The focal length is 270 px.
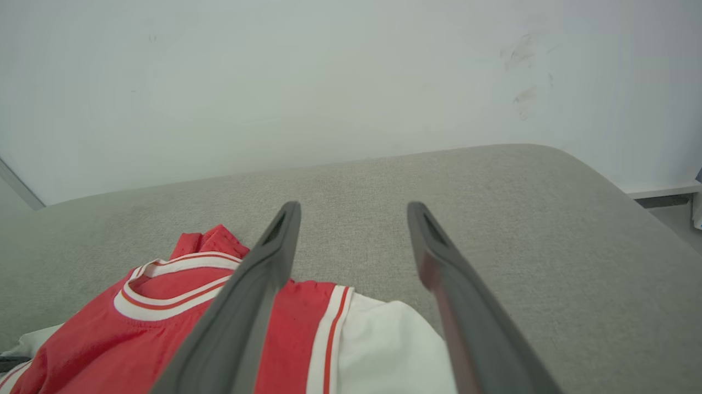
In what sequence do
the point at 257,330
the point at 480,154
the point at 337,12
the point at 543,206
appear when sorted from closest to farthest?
the point at 257,330
the point at 543,206
the point at 480,154
the point at 337,12

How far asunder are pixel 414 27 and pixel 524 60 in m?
0.231

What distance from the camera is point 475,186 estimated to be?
1.158ft

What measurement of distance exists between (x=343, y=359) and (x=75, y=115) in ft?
2.845

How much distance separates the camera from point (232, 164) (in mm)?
684

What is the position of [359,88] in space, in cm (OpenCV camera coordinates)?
(1.8, -23.2, 56.6)

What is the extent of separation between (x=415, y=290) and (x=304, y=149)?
1.602ft

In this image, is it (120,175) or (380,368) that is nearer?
(380,368)

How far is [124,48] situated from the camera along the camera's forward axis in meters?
0.538

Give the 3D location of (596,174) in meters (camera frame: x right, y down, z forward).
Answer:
(0.339, -0.031, 0.359)

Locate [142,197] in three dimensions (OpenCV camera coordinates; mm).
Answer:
(-381, 1, 480)

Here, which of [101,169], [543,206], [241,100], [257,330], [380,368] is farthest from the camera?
[101,169]

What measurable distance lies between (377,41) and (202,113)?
0.421m

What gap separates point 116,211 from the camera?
44.9cm

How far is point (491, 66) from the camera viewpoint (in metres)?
0.530

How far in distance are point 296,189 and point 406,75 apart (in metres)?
0.341

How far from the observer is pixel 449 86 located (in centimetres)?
55.6

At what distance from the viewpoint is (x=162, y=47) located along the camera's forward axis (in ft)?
1.756

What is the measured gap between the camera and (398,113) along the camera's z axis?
1.945ft

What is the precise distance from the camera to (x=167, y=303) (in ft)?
0.688

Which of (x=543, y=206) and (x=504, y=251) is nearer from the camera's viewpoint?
(x=504, y=251)

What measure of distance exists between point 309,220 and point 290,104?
1.169 feet
